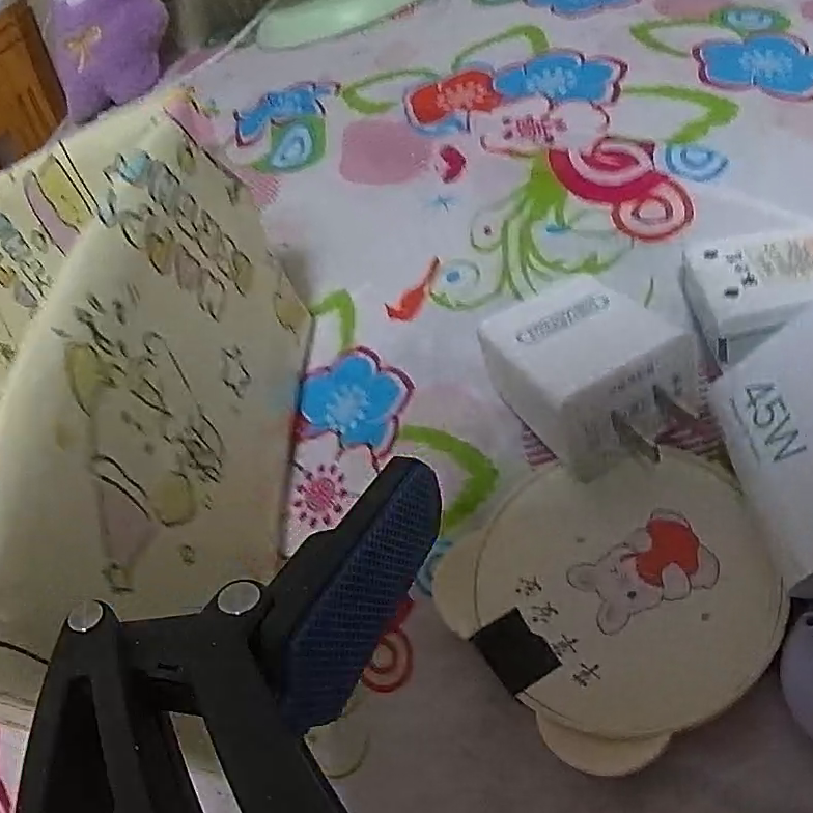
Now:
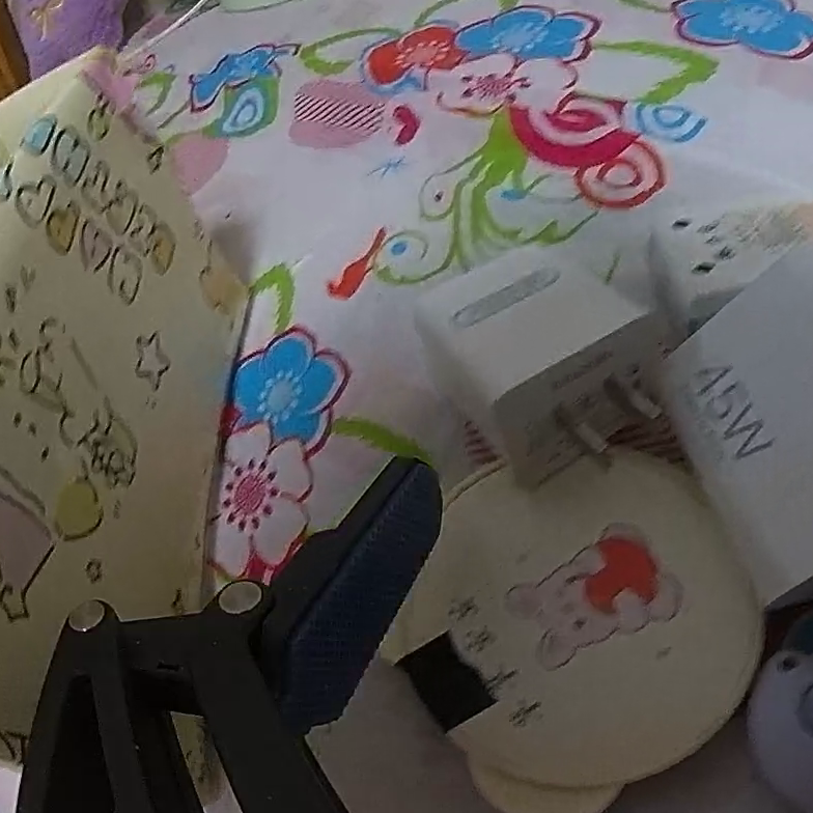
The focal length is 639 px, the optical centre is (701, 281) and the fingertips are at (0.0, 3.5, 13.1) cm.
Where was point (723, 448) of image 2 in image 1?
[762, 452]
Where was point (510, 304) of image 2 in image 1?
[566, 325]
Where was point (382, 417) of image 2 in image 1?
[444, 425]
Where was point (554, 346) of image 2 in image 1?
[603, 361]
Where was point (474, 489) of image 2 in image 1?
[536, 484]
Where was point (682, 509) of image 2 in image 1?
[720, 497]
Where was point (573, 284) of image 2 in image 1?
[619, 308]
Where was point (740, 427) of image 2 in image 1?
[779, 435]
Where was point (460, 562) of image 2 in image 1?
[525, 547]
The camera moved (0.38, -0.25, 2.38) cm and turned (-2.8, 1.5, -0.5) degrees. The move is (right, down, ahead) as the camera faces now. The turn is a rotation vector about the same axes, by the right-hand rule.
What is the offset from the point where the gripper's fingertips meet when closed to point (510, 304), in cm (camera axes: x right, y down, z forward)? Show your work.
In image 1: (566, 325)
Lens distortion: too large to triangulate
Depth ≈ 13.6 cm
Right of the camera = (x - centre x) × depth / focal length = (510 - 701) × 13.6 / 639 = -4.1 cm
Down from the camera = (y - centre y) × depth / focal length = (304 - 281) × 13.6 / 639 = 0.5 cm
Offset = (right, down, depth) - fingertips = (-4.1, 0.5, 13.6) - (0.0, 3.5, 13.1) = (-4.1, -3.0, 0.5) cm
Between the fingers? no
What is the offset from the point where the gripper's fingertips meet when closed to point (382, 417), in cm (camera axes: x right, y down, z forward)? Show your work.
In image 1: (444, 425)
Lens distortion: too large to triangulate
Depth ≈ 14.6 cm
Right of the camera ≈ -8.2 cm
Down from the camera ≈ 3.5 cm
Offset = (right, down, depth) - fingertips = (-8.2, 3.5, 14.6) - (0.0, 3.5, 13.1) = (-8.2, 0.0, 1.5) cm
Between the fingers? no
